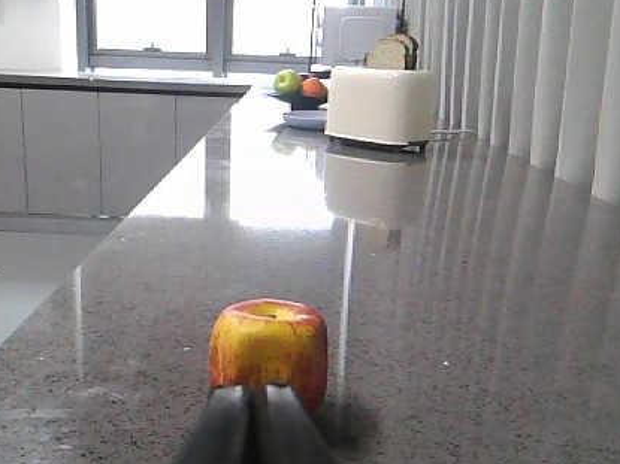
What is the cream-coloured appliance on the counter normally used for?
It is a toaster, which is normally used for browning slices of bread.
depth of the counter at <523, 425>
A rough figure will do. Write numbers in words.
Four hundred twenty-six millimetres
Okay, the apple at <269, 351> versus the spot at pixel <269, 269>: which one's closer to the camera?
The apple at <269, 351>
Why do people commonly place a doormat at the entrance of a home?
People place a doormat there so that dirt and moisture can be wiped from shoes before entering.
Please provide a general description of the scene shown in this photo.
The photo shows a bright indoor space, which appears to be a kitchen, with a long, glossy, speckled counter extending toward windows in the background. A red and yellow apple sits in the foreground by the gripper, while a cream toaster holding bread and some fruit are visible farther along. Pale vertical blinds or curtains line the right side, and light-coloured cabinets stand on the left.
